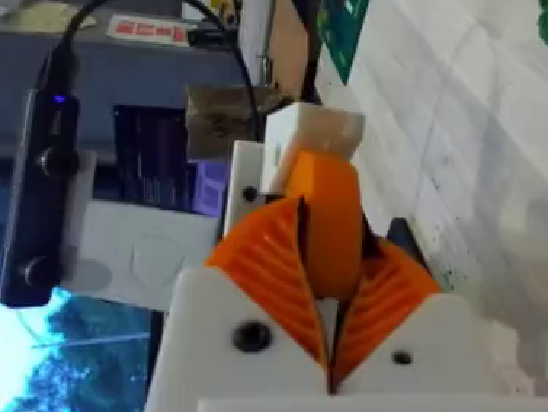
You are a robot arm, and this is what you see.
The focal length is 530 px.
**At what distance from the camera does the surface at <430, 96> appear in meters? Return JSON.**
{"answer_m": 0.47}

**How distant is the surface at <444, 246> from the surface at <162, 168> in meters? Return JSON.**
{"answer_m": 1.79}

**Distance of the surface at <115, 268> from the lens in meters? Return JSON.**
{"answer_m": 0.32}

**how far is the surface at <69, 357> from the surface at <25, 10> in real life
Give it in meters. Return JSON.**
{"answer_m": 2.29}

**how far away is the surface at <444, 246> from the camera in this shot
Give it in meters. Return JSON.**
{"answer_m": 0.44}

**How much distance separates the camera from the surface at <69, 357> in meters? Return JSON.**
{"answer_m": 3.88}

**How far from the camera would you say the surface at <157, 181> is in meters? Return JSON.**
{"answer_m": 2.16}

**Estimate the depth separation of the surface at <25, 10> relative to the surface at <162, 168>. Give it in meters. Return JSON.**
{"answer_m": 1.02}

